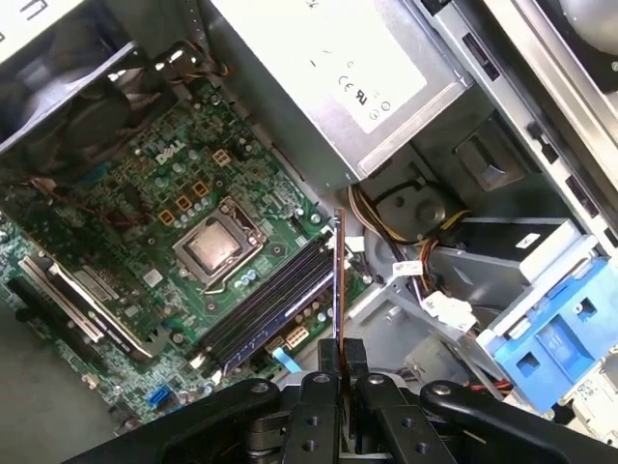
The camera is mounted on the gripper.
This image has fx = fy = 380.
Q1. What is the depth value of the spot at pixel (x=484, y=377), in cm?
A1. approx. 26.3 centimetres

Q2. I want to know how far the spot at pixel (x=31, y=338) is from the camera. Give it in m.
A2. approx. 0.308 metres

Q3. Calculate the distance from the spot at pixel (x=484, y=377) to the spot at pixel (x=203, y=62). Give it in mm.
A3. approx. 298 millimetres

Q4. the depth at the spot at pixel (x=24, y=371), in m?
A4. approx. 0.282 metres

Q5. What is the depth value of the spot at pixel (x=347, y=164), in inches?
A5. approx. 7.7 inches

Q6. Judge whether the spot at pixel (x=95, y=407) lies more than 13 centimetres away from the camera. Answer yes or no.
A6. yes

